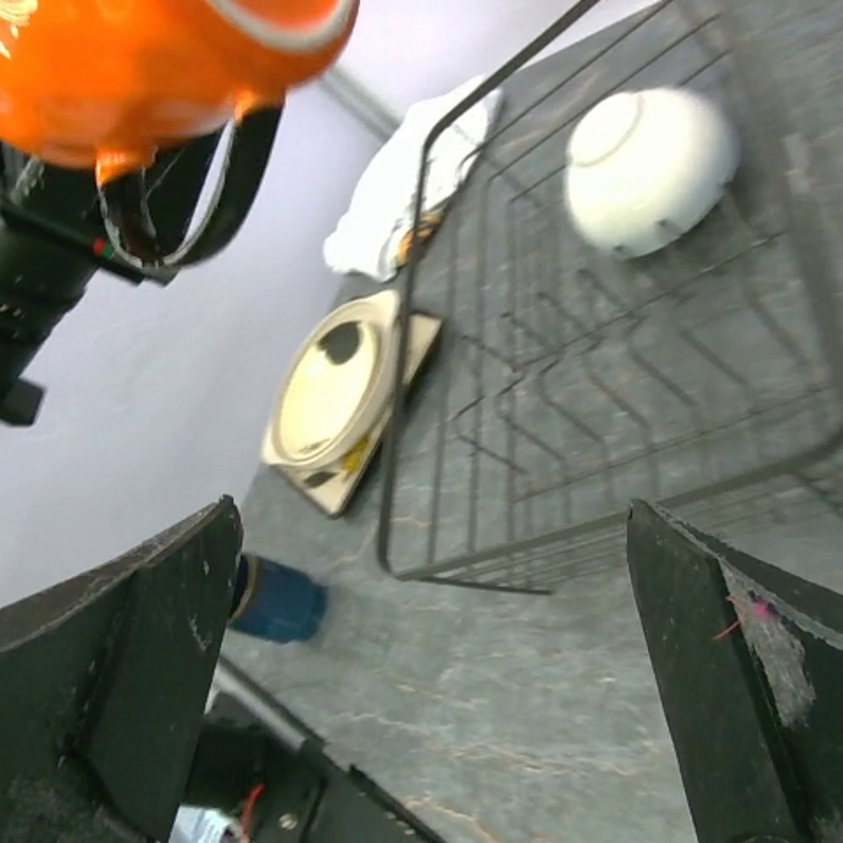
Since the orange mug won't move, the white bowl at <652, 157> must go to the left in the image to meet it.
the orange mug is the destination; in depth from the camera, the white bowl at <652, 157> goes closer
